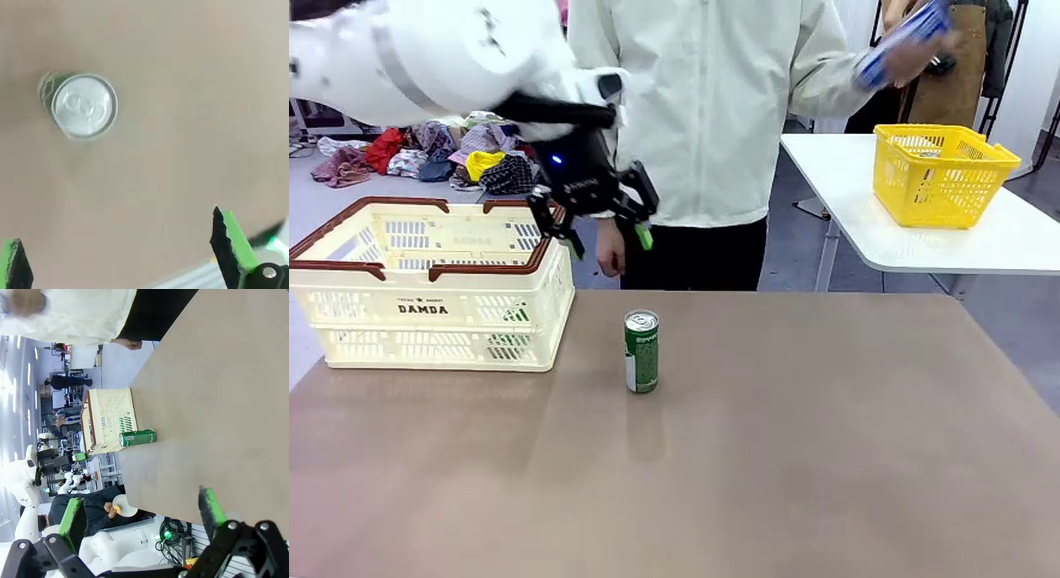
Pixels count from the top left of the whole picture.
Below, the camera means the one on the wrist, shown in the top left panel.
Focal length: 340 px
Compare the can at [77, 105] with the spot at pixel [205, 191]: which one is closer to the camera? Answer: the can at [77, 105]
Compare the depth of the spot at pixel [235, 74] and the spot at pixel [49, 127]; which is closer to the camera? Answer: the spot at pixel [49, 127]
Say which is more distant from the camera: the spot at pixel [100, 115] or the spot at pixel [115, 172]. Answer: the spot at pixel [115, 172]
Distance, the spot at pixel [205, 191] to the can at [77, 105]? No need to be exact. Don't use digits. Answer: twenty-nine centimetres
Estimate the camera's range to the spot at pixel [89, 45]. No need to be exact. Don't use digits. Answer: thirty-eight centimetres
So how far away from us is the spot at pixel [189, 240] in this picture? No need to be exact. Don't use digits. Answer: fifty centimetres
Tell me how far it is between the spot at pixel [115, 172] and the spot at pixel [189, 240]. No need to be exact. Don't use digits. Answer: seventeen centimetres
